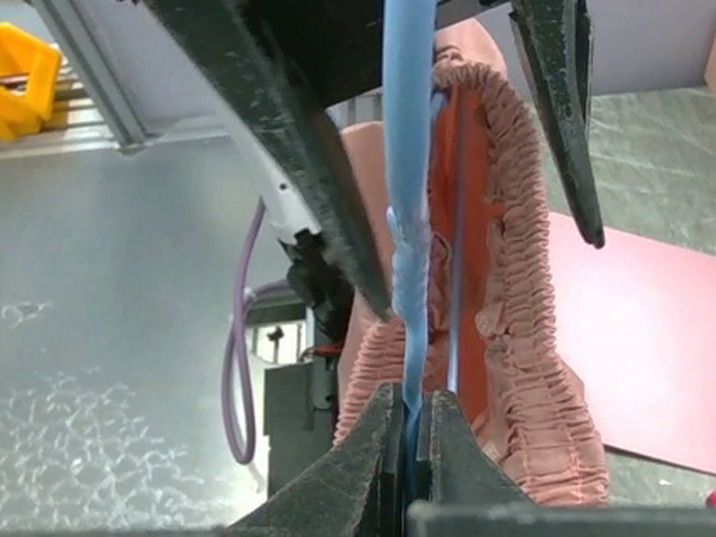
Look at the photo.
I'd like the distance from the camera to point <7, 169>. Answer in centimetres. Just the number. 88.4
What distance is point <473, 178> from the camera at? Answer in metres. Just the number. 0.238
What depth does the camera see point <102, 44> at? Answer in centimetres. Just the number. 79.0
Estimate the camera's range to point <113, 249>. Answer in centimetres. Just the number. 79.1
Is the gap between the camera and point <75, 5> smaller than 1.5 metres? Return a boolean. true
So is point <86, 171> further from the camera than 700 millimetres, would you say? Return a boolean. true
